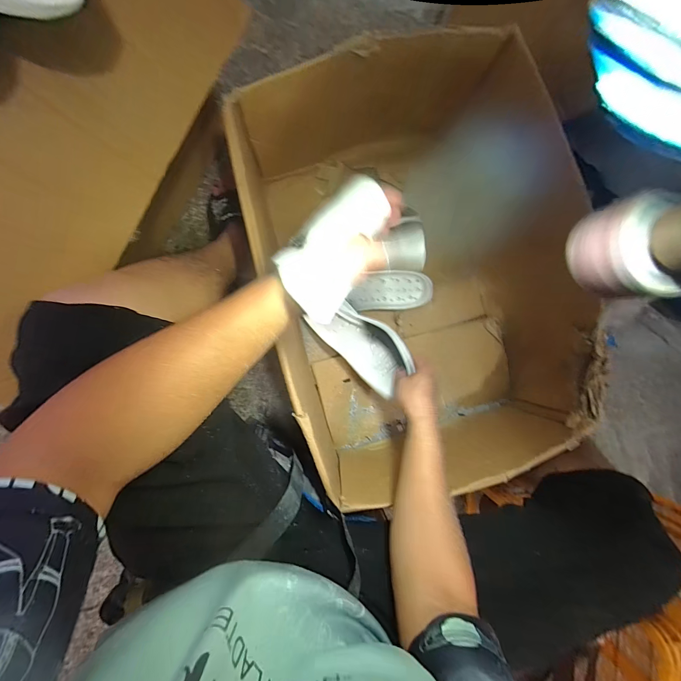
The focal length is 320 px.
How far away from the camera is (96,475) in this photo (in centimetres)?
21.8

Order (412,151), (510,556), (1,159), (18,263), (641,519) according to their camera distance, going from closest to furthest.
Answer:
(1,159), (18,263), (641,519), (412,151), (510,556)

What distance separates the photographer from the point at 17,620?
0.470 feet

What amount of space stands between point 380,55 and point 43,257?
560 millimetres

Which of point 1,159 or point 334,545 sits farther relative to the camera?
point 334,545

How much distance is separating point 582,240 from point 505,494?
2.582 ft

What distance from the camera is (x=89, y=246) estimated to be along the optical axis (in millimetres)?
414

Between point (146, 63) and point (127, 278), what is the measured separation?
254 mm

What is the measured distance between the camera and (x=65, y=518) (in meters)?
0.185

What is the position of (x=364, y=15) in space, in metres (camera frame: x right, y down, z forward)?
(0.059, -0.794, 0.788)

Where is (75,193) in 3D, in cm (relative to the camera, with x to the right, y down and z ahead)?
(-31.6, -17.5, 38.4)

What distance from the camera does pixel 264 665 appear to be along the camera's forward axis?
0.786 feet

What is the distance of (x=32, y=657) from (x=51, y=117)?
45.8cm

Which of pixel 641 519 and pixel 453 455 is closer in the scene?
pixel 641 519

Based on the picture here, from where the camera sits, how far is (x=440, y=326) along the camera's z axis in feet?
2.516

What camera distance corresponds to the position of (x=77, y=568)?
183 mm

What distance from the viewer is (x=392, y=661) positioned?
26.7 centimetres

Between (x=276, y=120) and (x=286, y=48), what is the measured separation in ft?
1.223

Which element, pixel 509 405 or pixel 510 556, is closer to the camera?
pixel 509 405

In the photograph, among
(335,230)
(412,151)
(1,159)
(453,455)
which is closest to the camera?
(335,230)

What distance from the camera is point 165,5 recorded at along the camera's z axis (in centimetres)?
36.1

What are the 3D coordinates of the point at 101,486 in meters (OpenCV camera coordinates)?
(-0.166, 0.102, 0.223)

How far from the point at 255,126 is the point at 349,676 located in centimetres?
72.7
